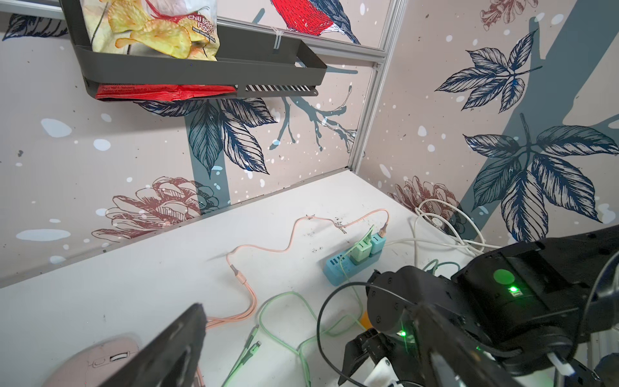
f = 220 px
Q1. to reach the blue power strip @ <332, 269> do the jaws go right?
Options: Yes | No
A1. Yes

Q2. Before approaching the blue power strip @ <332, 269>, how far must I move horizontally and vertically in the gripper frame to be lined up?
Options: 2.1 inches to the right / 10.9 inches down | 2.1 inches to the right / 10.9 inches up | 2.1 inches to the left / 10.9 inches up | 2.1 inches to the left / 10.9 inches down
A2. 2.1 inches to the right / 10.9 inches down

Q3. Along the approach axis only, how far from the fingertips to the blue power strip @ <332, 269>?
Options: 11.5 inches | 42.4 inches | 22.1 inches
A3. 11.5 inches

